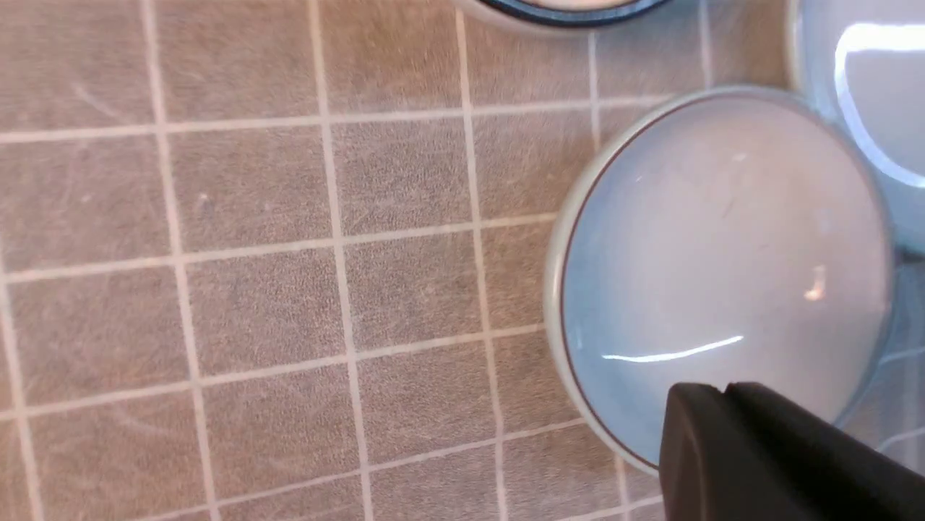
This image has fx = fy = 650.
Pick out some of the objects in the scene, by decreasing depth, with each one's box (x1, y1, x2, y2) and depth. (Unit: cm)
light blue plate: [789, 0, 925, 254], 26.1 cm
light blue plate: [545, 87, 893, 472], 23.9 cm

